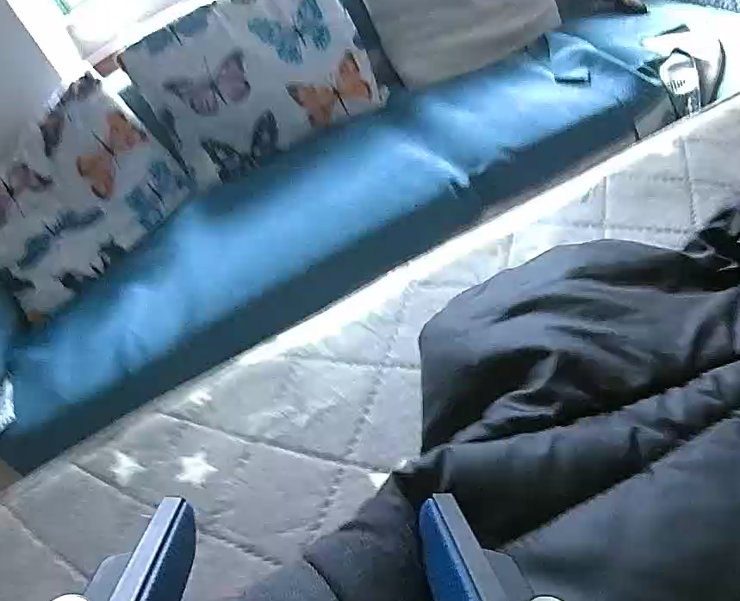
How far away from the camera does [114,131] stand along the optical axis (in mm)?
1278

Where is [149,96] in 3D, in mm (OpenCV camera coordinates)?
(-584, -581, 1297)

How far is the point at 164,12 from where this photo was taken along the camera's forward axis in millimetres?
1762

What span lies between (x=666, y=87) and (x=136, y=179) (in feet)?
4.52

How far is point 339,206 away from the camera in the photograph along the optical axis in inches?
42.61

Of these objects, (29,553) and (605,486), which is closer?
(605,486)

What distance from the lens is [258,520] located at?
0.779 ft

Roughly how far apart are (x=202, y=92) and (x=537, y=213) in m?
1.21

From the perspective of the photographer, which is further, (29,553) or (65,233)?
(65,233)

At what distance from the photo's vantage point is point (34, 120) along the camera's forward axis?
1326 millimetres

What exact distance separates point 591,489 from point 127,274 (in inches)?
50.18

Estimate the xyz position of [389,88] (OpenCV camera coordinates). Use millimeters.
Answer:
(68, -609, 1437)

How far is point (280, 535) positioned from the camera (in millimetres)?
228

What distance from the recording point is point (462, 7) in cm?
134.0

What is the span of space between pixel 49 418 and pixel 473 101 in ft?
3.98

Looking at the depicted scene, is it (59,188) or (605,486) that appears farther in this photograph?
(59,188)

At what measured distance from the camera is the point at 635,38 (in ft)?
3.94

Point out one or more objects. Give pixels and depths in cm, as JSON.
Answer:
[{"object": "black padded jacket", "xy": [689, 425], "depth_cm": 15.0}, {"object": "grey quilted mattress", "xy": [270, 425], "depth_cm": 28.0}, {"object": "blue sofa", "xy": [270, 226], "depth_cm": 111.9}]
